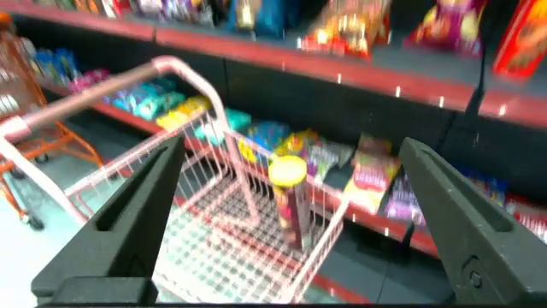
direct distance the maroon chip can at x=291, y=205–point x=332, y=284: 0.682 m.
dist point x=490, y=207 to point x=373, y=164: 0.844 m.
the maroon chip can at x=291, y=205 depth from viewpoint: 0.511 m.
3D dist point x=282, y=130 to point x=333, y=116: 0.199 m.
camera depth of point x=333, y=116: 1.033 m.
point x=490, y=207 distance from viewpoint: 0.081 m.
point x=431, y=269 → point x=480, y=126 length: 0.581 m.
point x=431, y=269 depth (from camera): 1.065 m.
